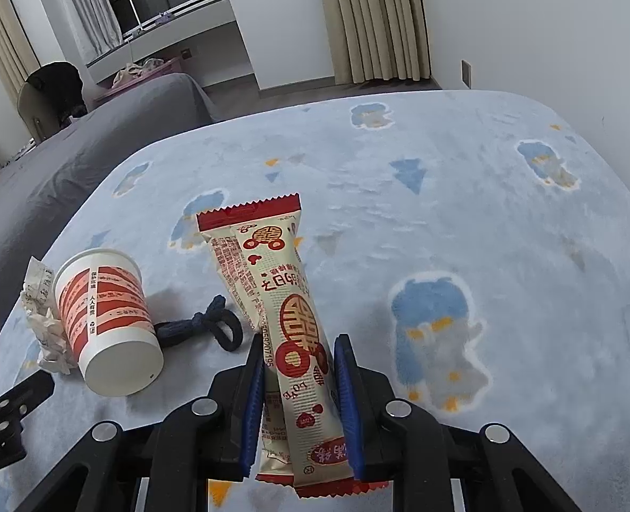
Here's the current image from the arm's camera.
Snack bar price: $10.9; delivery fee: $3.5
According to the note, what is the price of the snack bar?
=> The snack bar costs $10.9.
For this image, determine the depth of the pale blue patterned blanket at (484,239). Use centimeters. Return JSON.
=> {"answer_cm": 20.5}
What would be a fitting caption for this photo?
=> A robot gripper closes around a long packaged snack on a patterned bed.
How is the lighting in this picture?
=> The lighting is soft and even, with a slightly dim, cool look.
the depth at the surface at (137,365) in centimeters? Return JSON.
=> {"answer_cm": 16.3}
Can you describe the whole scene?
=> A black gripper with blue inner pads is around a cream and red packet on a light blue cover with cartoon-like patterns. To the left lie a red and white paper cup, a dark looped band and a crumpled wrapper. Behind are a grey-covered piece of furniture, beige curtains and pale walls.
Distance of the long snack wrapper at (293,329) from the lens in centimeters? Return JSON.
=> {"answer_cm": 11.0}
